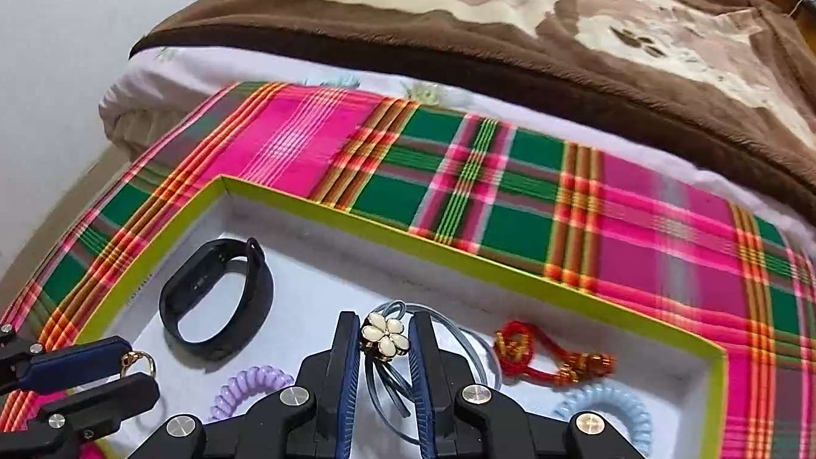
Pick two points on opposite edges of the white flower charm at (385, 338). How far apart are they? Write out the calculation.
Physical size ≈ 1.4 cm
Edge pixels: (378, 359), (392, 319)
Size in pixels = √((392 - 378)² + (359 - 319)²) = 42 px
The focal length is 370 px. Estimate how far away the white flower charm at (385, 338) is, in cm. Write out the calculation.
Depth = focal length · physical size / size in pixels = 370 · 1.4 / 42 = 12.3 cm
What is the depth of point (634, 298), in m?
0.160
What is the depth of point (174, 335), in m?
0.156
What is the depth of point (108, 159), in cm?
108.8
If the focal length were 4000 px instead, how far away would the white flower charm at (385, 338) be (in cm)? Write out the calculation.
Depth = focal length · physical size / size in pixels = 4000 · 1.4 / 42 = 133.3 cm
